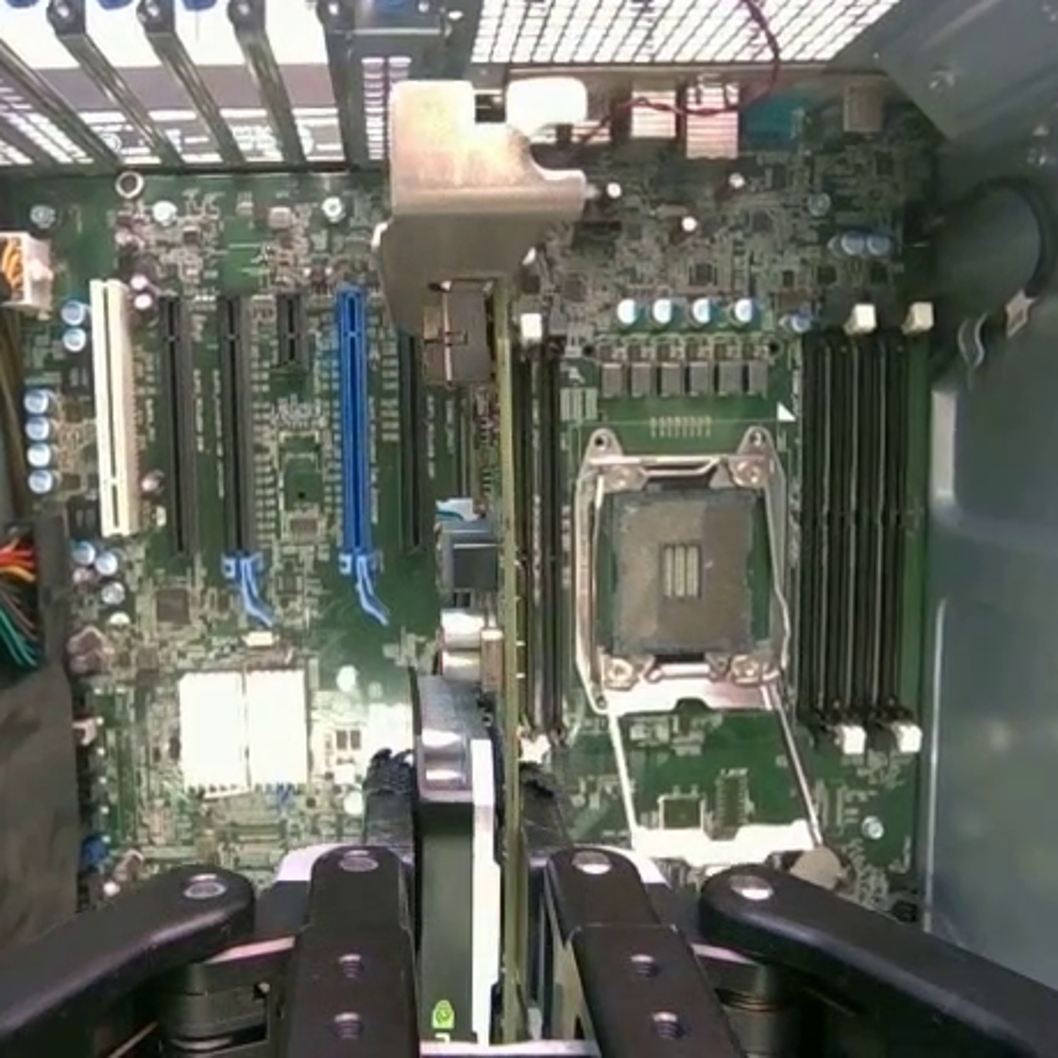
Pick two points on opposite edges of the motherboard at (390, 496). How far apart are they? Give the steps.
Physical size ≈ 31.5 cm
Edges: (32, 490), (919, 506)
Size in pixels = √((919 − 32)² + (506 − 490)²) = 887 px
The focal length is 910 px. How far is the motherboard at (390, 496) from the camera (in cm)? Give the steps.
Depth = focal length × physical size ÷ size in pixels = 910 × 31.5 ÷ 887 = 32.3 cm
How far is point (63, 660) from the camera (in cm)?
31.0
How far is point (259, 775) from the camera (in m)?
0.32
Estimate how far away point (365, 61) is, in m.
0.22
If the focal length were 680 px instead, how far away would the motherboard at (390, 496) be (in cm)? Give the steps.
Depth = focal length × physical size ÷ size in pixels = 680 × 31.5 ÷ 887 = 24.1 cm
